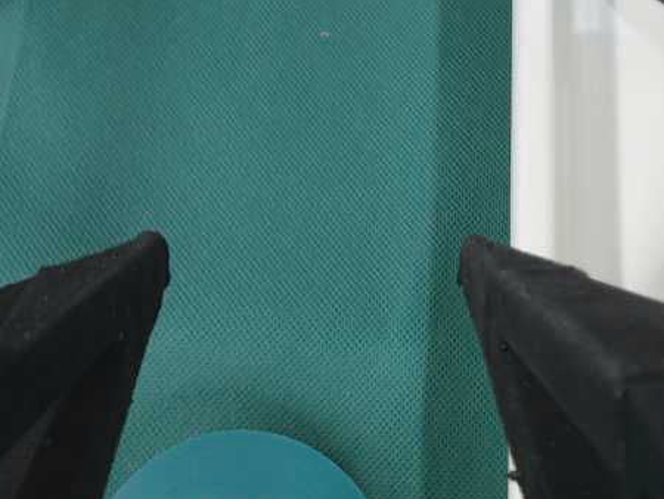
The range from the camera to pixel (403, 52) is 28 centimeters.
The image puts pixel (632, 260) at a depth of 26 centimeters.
From the viewpoint of this photo, pixel (157, 225) is 26 centimeters away.
The range from the camera to pixel (207, 138) is 27 centimeters.
